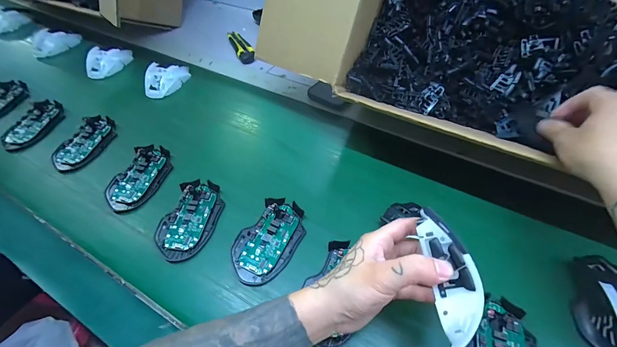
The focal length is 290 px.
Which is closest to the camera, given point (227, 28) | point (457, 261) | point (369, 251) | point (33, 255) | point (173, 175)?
point (457, 261)

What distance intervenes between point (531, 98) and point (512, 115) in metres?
0.045

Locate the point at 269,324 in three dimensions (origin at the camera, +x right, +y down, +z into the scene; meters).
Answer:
(-0.033, 0.129, 0.245)

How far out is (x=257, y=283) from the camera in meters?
0.344

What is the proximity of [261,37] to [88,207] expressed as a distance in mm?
375

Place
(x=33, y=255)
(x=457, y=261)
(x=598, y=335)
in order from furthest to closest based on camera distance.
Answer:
(x=33, y=255) → (x=598, y=335) → (x=457, y=261)

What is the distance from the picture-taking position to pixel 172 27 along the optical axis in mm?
769

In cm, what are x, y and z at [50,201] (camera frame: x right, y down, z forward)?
(-39.8, 4.3, 44.3)

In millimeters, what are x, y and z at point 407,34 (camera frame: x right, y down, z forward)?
(146, -204, 422)

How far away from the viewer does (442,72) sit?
0.409 meters

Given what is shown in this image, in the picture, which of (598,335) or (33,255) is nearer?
(598,335)

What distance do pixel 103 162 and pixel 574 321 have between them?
0.670 meters

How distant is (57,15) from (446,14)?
3.028 feet

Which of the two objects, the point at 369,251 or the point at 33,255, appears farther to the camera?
the point at 33,255

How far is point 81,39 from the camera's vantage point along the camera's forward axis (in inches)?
28.80

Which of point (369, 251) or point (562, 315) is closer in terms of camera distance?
point (369, 251)

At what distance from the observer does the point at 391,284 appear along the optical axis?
0.226 meters

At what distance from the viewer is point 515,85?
401mm

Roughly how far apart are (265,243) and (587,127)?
0.353 m

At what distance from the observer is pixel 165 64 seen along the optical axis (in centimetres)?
59.7

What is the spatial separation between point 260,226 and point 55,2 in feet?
2.671

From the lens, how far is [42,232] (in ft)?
1.263

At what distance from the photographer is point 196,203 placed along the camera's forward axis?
40.4 cm
